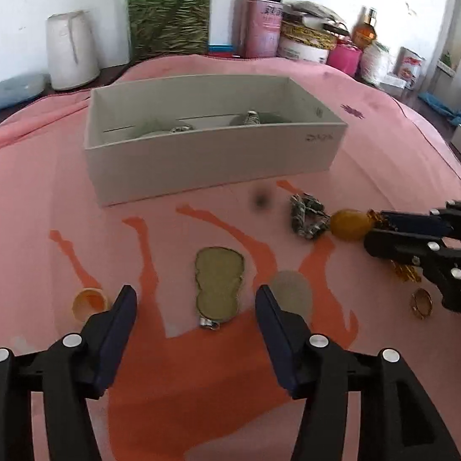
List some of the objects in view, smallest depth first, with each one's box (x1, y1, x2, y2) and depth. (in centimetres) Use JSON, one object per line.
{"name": "orange ring", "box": [72, 287, 109, 322], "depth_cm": 12.3}
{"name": "white cardboard box", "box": [84, 74, 347, 205], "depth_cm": 14.3}
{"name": "silver chain", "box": [290, 194, 330, 240], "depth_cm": 15.2}
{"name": "white plastic cup", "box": [46, 11, 100, 90], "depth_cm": 26.6}
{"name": "pink jar", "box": [326, 40, 362, 77], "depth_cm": 35.7}

